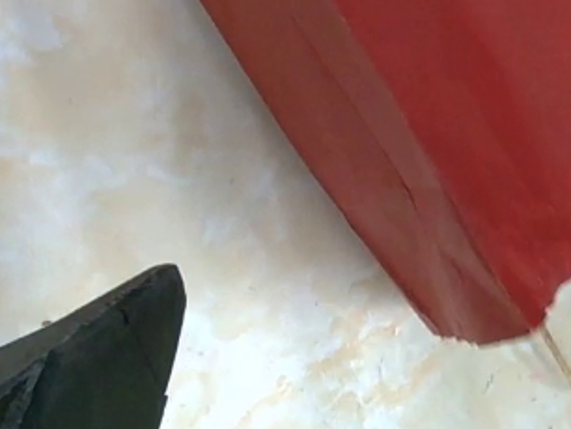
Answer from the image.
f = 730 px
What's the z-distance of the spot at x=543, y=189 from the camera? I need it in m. Close to 0.193 m.
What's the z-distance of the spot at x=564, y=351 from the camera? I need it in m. Close to 0.410 m.
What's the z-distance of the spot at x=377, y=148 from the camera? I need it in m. Close to 0.230 m.
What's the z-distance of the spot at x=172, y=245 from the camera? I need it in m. Close to 0.339 m.
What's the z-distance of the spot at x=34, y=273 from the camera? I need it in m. Close to 0.321 m.
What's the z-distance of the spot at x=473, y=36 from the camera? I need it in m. Close to 0.195 m.
